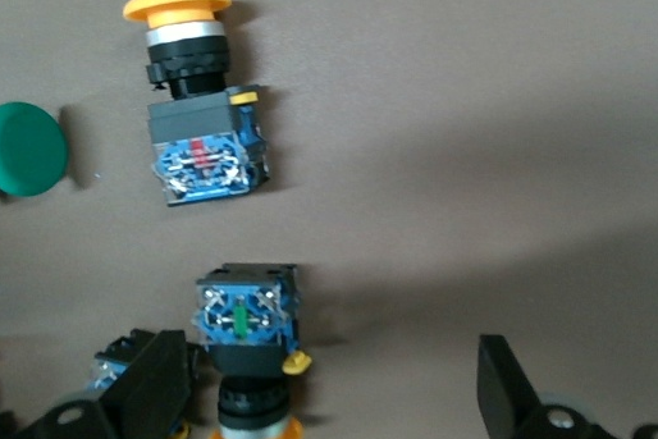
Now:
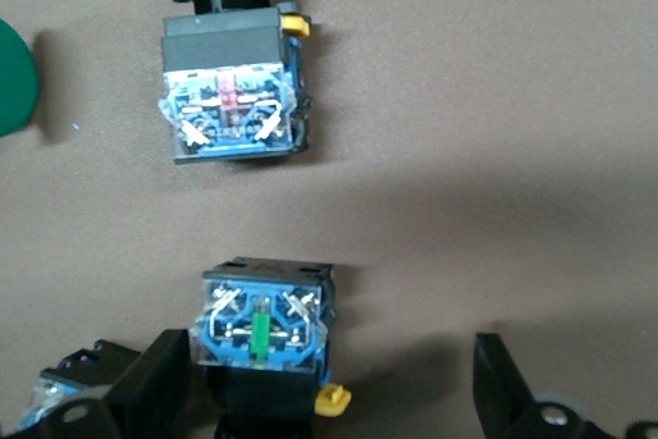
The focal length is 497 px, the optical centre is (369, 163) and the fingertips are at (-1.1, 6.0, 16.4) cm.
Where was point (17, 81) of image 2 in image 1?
[52, 149]
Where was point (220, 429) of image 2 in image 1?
[221, 387]
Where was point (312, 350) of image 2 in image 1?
[277, 330]
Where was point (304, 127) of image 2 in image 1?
[258, 170]
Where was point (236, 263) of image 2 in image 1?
[223, 269]
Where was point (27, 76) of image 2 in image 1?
[58, 143]
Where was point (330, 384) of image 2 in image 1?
[296, 351]
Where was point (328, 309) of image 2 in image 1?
[292, 298]
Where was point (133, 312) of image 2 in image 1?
[156, 307]
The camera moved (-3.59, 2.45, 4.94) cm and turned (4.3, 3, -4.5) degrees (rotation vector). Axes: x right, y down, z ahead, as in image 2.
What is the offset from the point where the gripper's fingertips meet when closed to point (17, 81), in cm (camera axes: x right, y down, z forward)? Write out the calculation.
In image 1: (52, 149)
Lens distortion: small
Without the rotation = (52, 149) rotated by (-4.3, -3, 4.5) degrees = (15, 160)
Shift in y = 160 - 81 = 79 px
Pixels from centre = 160 - 163 = -3 px
Depth = (focal length * move down - pixels from centre * move ahead) / shift = (497 * 2.45 - (-3) * 4.94) / 79 = (1217.65 - (-14.82)) / 79 = 1232.47 / 79 = 15.6 cm
Right of the camera ≈ -11.2 cm
Down from the camera ≈ -2.6 cm
From the fingertips = (right, down, depth) - fingertips = (-11.2, -2.6, 15.6) - (-1.1, 6.0, 16.4) = (-10.1, -8.6, -0.8) cm
If I closed now, would that point be between the fingertips? no
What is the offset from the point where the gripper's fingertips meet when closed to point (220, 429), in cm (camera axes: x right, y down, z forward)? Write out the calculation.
In image 1: (221, 387)
Lens distortion: small
Without the rotation = (221, 387) rotated by (-4.3, -3, 4.5) degrees = (166, 424)
Shift in x = 166 - 220 = -54 px
Pixels from centre = 166 - 369 = -203 px
Depth = (focal length * move right - pixels from centre * move ahead) / shift = (497 * (-3.59) - (-203) * 4.94) / (-54) = (-1784.23 - (-1002.82)) / (-54) = -781.41 / (-54) = 14.5 cm
Right of the camera = (x - centre x) * depth / focal length = (220 - 369) * 14.5 / 497 = -4.3 cm
Down from the camera = (y - centre y) * depth / focal length = (429 - 163) * 14.5 / 497 = 7.8 cm
From the fingertips = (right, down, depth) - fingertips = (-4.3, 7.8, 14.5) - (-1.1, 6.0, 16.4) = (-3.2, 1.8, -1.9) cm
If I closed now, would that point be between the fingertips? maybe
